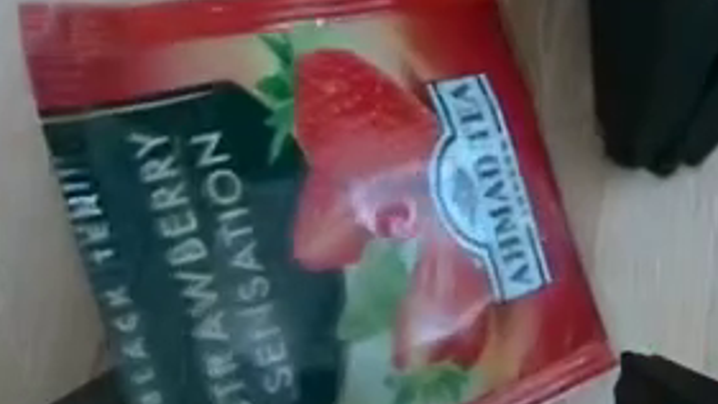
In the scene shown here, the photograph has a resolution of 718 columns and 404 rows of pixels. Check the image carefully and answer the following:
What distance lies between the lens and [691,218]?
0.124 metres

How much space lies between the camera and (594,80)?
0.400ft

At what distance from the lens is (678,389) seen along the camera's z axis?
0.308 feet

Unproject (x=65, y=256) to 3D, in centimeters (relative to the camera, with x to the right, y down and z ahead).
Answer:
(-3.5, 0.7, 9.7)

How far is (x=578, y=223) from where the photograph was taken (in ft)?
0.388

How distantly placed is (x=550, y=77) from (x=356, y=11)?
0.030 m

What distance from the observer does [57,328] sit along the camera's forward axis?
0.096m

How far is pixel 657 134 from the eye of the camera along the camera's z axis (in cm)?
12.0

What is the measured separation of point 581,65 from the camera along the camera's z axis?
12.1cm

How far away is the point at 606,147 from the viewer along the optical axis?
0.121 meters

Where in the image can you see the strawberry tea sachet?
(307, 254)

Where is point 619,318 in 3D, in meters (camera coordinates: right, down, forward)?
(0.037, 0.017, 0.119)

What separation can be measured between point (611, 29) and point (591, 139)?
0.016 m
